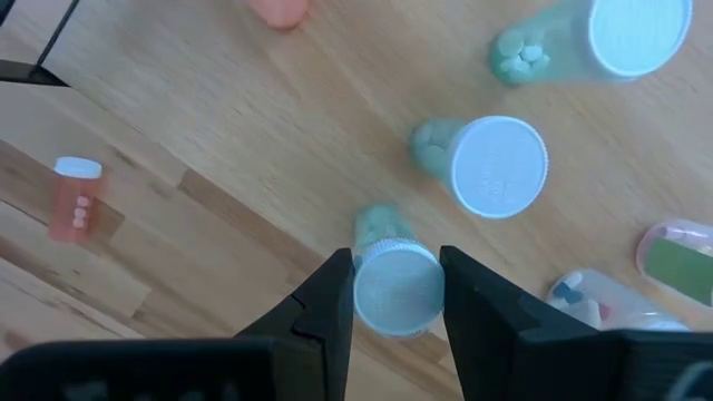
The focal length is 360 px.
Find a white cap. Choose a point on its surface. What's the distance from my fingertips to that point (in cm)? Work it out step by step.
Where the fingertips would meet: pixel (398, 263), depth ≈ 10.9 cm
White cap: pixel (498, 152), depth ≈ 9.1 cm
Ahead = object depth − fingertip depth = 9.1 − 10.9 = -1.8 cm
Right of the fingertips ≈ 2.3 cm
Down from the fingertips ≈ -3.1 cm
Distance = √(ahead² + right² + down²) = √((-1.8)² + 2.3² + (-3.1)²) = 4.3 cm
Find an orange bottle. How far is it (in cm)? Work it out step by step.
Pixel: (78, 170)
Edges: (55, 198), (93, 201)
Span in pixels = √((93 − 55)² + (201 − 198)²) = 38 px
Actual span ≈ 2.9 cm
Distance from the camera = focal length × actual span ÷ span in pixels = 360 × 2.9 ÷ 38 = 27.5 cm
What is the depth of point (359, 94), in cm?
14.3
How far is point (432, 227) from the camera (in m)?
0.160
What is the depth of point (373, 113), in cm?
14.6
